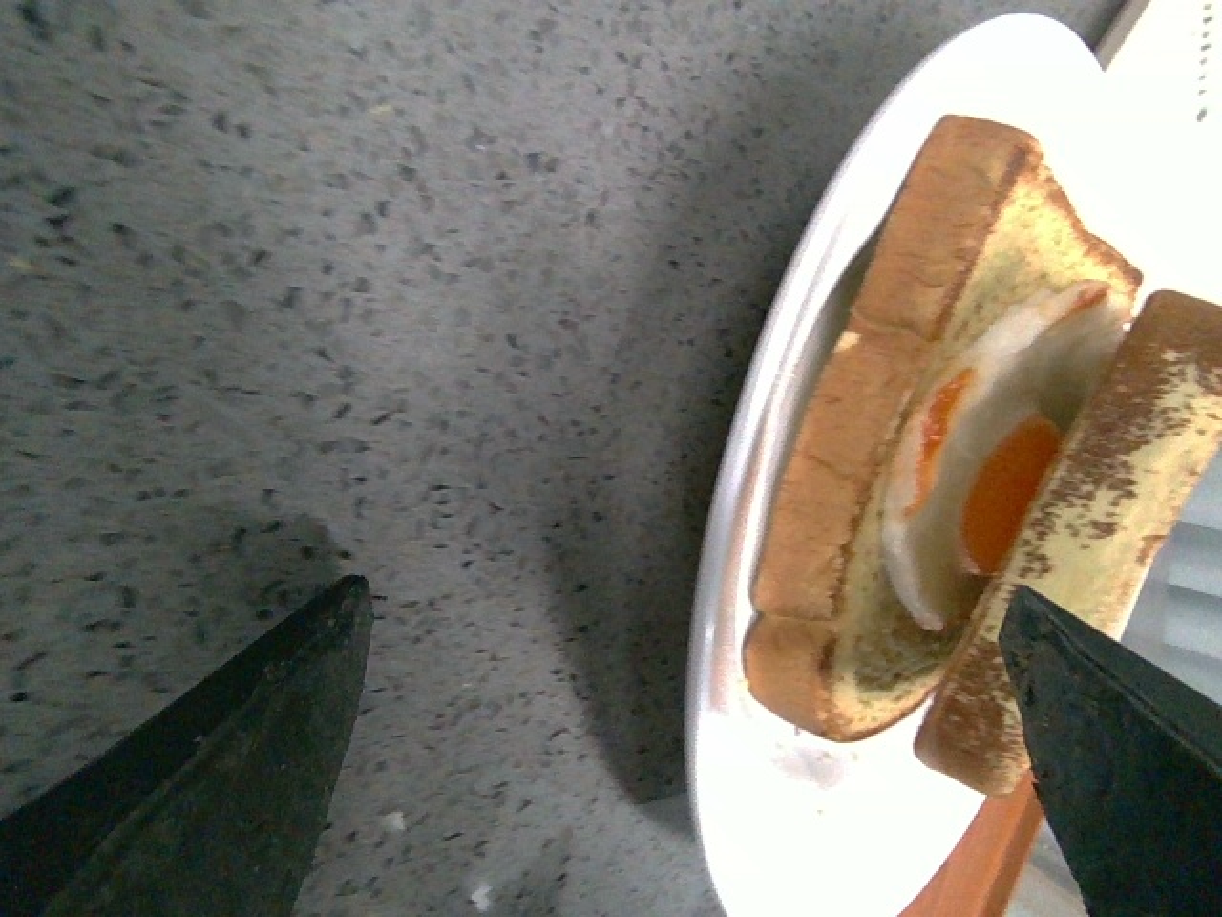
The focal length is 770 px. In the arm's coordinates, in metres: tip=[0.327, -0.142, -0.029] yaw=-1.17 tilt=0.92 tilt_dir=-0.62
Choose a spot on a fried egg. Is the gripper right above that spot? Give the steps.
Fried egg: at (993, 488)
Where the gripper would land: (508, 564)
Offset right in the image ≈ 0.085 m
Offset up in the image ≈ 0.012 m
Image right, in the arm's axes = (cos(yaw), sin(yaw)) = (cos(-1.17), sin(-1.17)) = (0.390, -0.921)
Image up, in the arm's axes = (-sin(yaw), cos(yaw)) = (0.921, 0.390)
Move = offset right * image right + offset up * image up = 0.085 * (0.390, -0.921) + 0.012 * (0.921, 0.390) = (0.044, -0.074) m
New position = tip + move = (0.327, -0.142) + (0.044, -0.074) = (0.371, -0.216) m
Length of the move = sqrt(0.044^2 + (-0.074)^2) = 0.086 m
Lined up (within 0.02 m)? 0.086 >= 0.02, so no
